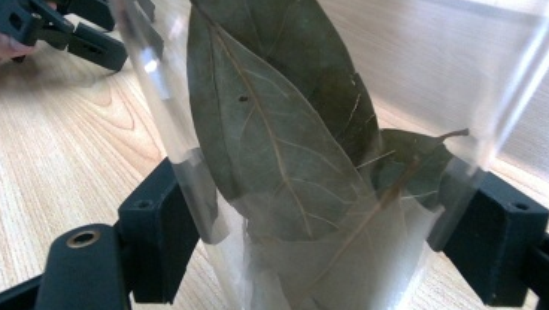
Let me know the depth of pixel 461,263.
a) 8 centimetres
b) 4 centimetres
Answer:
a
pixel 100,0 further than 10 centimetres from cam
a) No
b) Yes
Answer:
b
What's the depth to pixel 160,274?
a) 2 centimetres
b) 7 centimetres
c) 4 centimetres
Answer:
b
